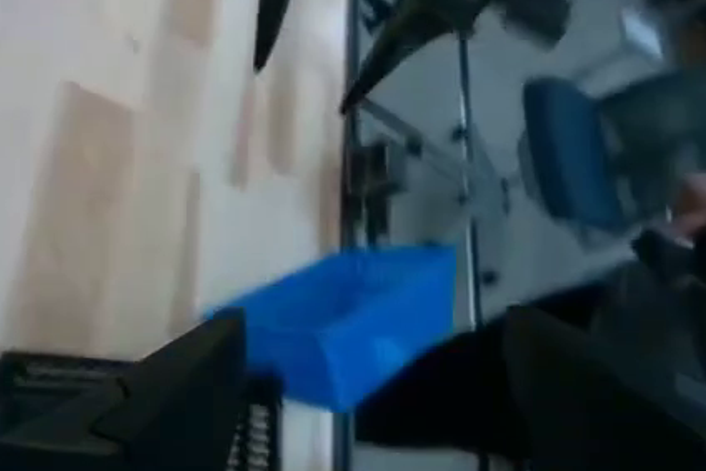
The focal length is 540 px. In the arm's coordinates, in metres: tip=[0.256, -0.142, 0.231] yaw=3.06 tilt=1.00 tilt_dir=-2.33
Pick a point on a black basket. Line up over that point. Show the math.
Black basket: at (37, 380)
Where the gripper would land: (43, 394)
Offset right in the image ≈ -0.005 m
Offset up in the image ≈ 0.007 m
Image right, in the arm's axes = (cos(yaw), sin(yaw)) = (cos(3.06), sin(3.06)) = (-0.997, 0.082)
Image up, in the arm's axes = (-sin(yaw), cos(yaw)) = (-0.082, -0.997)
Move = offset right * image right + offset up * image up = -0.005 * (-0.997, 0.082) + 0.007 * (-0.082, -0.997) = (0.004, -0.007) m
Target = tip + move = (0.256, -0.142) + (0.004, -0.007) = (0.260, -0.149) m
Length of the move = sqrt(0.004^2 + (-0.007)^2) = 0.008 m
Already lined up (within 0.02 m)? 0.008 < 0.02, so yes
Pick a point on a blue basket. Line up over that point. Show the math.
Blue basket: at (343, 322)
Where the gripper would land: (43, 394)
Offset right in the image ≈ 0.127 m
Offset up in the image ≈ 0.042 m
Image right, in the arm's axes = (cos(yaw), sin(yaw)) = (cos(3.06), sin(3.06)) = (-0.997, 0.082)
Image up, in the arm's axes = (-sin(yaw), cos(yaw)) = (-0.082, -0.997)
Move = offset right * image right + offset up * image up = 0.127 * (-0.997, 0.082) + 0.042 * (-0.082, -0.997) = (-0.130, -0.031) m
Target = tip + move = (0.256, -0.142) + (-0.130, -0.031) = (0.126, -0.173) m
Length of the move = sqrt((-0.130)^2 + (-0.031)^2) = 0.134 m
Already lined up (within 0.02 m)? 0.134 >= 0.02, so no
